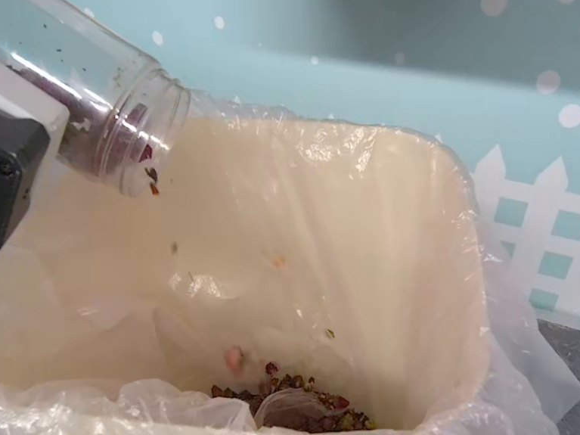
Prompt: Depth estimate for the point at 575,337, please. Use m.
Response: Somewhere near 0.520 meters.

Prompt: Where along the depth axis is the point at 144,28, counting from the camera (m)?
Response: 0.648 meters from the camera.

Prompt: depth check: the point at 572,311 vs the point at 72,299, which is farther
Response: The point at 572,311 lies farther out.

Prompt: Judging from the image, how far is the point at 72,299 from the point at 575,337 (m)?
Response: That's roughly 0.503 meters.

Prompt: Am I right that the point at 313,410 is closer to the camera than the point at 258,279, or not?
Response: No.

